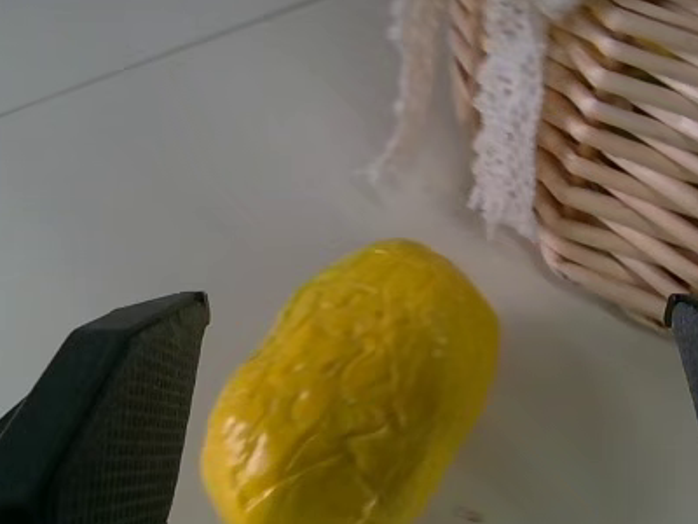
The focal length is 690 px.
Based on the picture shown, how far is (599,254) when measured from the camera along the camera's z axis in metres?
0.173

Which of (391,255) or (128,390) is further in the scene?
(391,255)

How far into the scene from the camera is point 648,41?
0.426 feet

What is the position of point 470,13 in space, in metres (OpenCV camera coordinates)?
(0.031, -0.063, 0.173)

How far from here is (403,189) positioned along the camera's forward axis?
0.221 metres

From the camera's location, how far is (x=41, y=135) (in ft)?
0.832

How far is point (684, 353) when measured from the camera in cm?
9.7

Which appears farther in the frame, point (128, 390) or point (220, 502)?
point (220, 502)

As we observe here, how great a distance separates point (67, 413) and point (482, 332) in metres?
0.102

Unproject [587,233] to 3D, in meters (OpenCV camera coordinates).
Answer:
(0.060, -0.007, 0.170)

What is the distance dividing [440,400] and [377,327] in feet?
0.064

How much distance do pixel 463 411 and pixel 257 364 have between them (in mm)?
44

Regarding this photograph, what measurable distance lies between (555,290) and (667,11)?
9.0cm

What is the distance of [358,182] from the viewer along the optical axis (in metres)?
0.226

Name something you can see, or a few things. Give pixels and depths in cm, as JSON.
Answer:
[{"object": "yellow lemon", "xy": [349, 397], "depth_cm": 13.1}]

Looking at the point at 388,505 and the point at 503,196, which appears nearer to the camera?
the point at 388,505

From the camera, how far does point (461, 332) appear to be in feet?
0.476

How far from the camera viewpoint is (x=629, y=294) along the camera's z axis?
173mm
